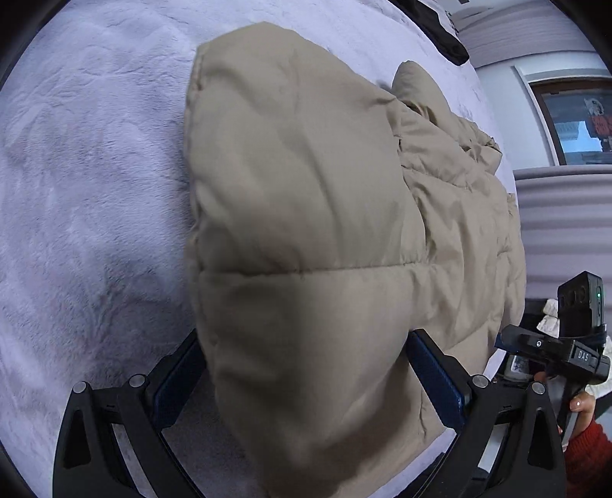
1. Measure point (x=359, y=101) to point (x=147, y=306), straight line. Use m. Roughly is fine. Format: JSON
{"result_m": 0.13}
2. How long would a straight line from point (x=124, y=300) to point (x=360, y=356) be in m? Roughly is fine. Format: JSON
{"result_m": 0.10}
3. distance camera point (x=335, y=303)
Use m. Roughly is fine. Format: JSON
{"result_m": 0.07}
4. Work out how far point (x=124, y=300) is from the camera's viewpoint. Use m. Roughly is fine. Format: JSON
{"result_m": 0.08}
5. Please tell me the depth of point (x=360, y=356) as seen from the camera. Use m. Roughly is fine. Format: JSON
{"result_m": 0.07}
6. Please compute the straight-line distance between point (x=335, y=303) and point (x=223, y=373). Use m. Roughly is fine. Format: JSON
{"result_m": 0.04}
7. Compared with point (x=147, y=306), is point (x=223, y=373) farther from the camera? Format: JSON
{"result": false}
8. does point (x=359, y=101) exceed 0.04 meters in distance from the camera
Format: JSON
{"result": true}
